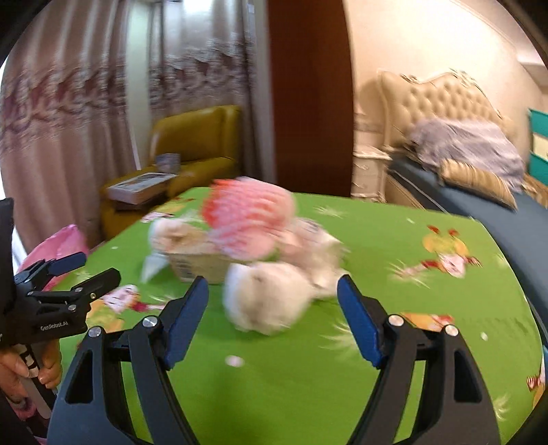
Prompt: Compute the depth of the surface at (447, 284) in camera coordinates.
Options: 20 centimeters | 42 centimeters | 88 centimeters | 10 centimeters
Response: 20 centimeters

Prompt: I'm trying to figure out if the surface at (290, 267) or the surface at (452, 192) is closer to the camera. Which?
Options: the surface at (290, 267) | the surface at (452, 192)
Response: the surface at (290, 267)

Prompt: Depth of the surface at (296, 58) from the viewer?
Options: 51 centimeters | 92 centimeters
Response: 51 centimeters

Prompt: What's the extra depth of the surface at (393, 166) beyond the surface at (176, 284)?
Options: 125 centimeters | 80 centimeters
Response: 125 centimeters

Prompt: What's the range from the camera to the surface at (181, 68)?
Options: 20 centimeters | 74 centimeters | 141 centimeters | 39 centimeters
Response: 141 centimeters

Prompt: Please give distance of the surface at (290, 267) from the surface at (393, 166).
Options: 172 centimeters | 72 centimeters | 112 centimeters | 47 centimeters
Response: 172 centimeters

